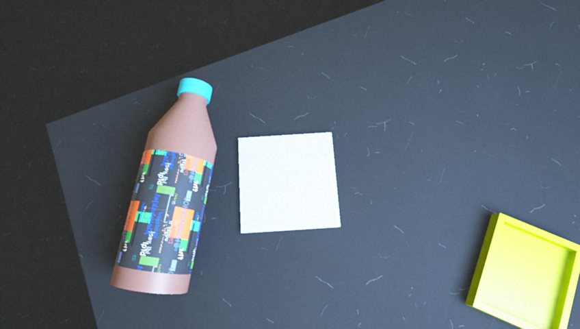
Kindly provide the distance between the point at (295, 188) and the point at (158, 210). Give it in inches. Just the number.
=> 5
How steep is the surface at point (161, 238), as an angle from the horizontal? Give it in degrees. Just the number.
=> 21
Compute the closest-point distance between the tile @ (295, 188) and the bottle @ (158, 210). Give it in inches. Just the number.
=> 1
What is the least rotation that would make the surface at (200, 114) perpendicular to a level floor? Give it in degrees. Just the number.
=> 36
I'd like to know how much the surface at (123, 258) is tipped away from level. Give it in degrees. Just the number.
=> 34
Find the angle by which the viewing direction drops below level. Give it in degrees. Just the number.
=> 76
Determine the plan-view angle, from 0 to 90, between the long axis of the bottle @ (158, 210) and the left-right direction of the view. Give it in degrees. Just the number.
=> 82
